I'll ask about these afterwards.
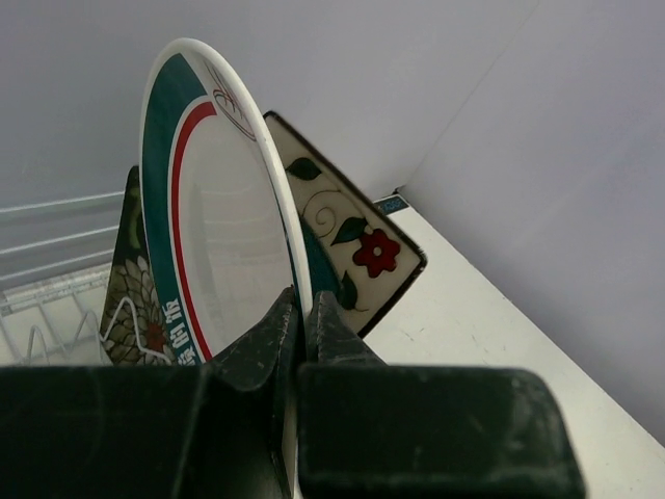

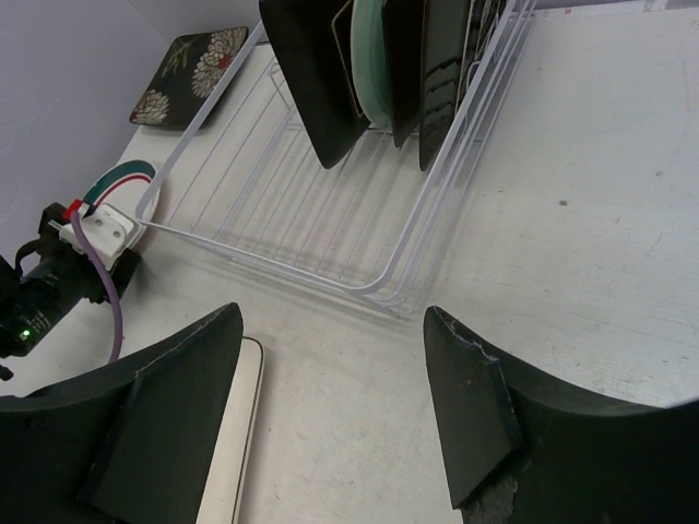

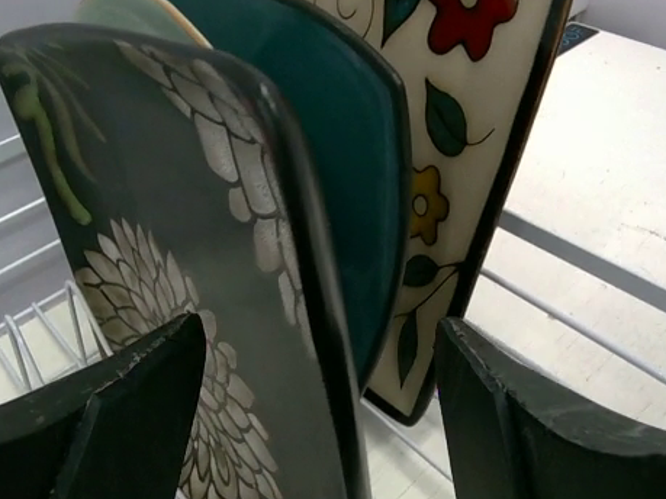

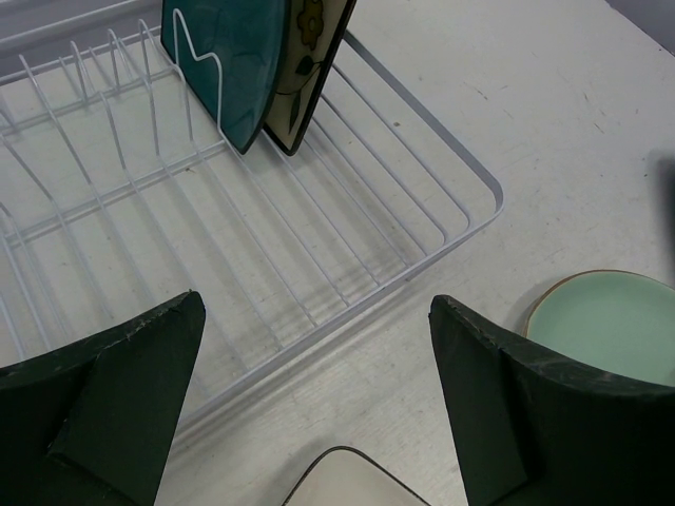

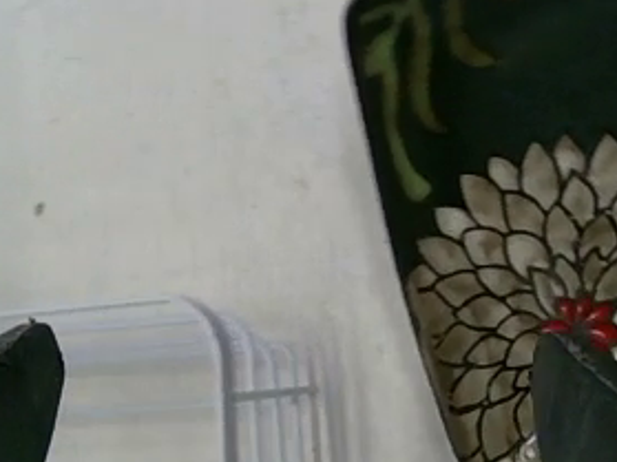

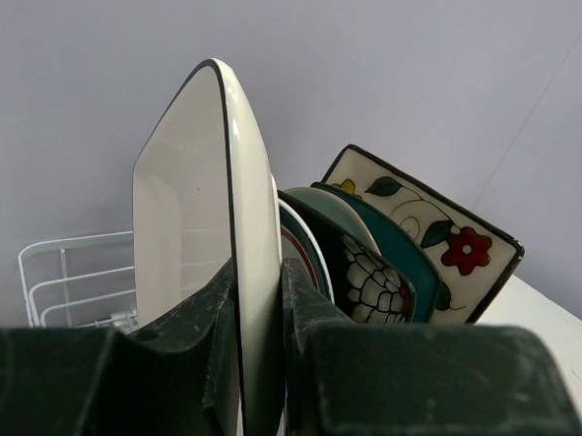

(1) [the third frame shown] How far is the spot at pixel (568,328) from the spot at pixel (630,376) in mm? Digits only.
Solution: 41
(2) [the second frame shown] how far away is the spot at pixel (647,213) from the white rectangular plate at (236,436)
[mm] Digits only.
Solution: 405
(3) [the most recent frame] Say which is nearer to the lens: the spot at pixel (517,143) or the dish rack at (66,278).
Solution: dish rack at (66,278)
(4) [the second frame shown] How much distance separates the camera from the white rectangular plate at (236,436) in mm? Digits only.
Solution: 402
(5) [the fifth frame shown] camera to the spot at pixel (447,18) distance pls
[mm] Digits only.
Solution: 295
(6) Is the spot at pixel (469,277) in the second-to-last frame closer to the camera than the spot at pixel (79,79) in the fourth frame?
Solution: yes
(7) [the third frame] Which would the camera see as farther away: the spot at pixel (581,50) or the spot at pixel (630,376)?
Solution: spot at pixel (581,50)
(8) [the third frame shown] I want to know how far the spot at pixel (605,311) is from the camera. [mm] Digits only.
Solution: 336
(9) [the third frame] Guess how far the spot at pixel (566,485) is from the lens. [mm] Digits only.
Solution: 61
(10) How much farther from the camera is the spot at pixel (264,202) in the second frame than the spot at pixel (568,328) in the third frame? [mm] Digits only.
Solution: 206
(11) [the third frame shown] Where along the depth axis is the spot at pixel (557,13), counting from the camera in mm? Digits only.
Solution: 175
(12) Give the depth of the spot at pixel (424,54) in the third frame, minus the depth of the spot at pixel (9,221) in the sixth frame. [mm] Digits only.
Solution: -83
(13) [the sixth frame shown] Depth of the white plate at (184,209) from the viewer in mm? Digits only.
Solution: 211
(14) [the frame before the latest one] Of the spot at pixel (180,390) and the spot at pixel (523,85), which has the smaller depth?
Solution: spot at pixel (523,85)
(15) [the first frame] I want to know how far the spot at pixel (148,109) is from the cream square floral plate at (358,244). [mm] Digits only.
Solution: 191
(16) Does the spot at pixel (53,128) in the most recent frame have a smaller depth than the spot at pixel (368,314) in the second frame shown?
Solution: yes
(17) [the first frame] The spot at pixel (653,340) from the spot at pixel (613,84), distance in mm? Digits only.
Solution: 415
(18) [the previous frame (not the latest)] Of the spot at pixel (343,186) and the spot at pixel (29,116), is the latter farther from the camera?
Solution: yes
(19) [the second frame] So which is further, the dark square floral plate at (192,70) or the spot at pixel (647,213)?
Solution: dark square floral plate at (192,70)
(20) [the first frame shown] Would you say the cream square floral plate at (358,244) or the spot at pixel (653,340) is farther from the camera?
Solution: spot at pixel (653,340)
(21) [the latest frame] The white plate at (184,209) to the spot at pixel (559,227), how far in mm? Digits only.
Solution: 754
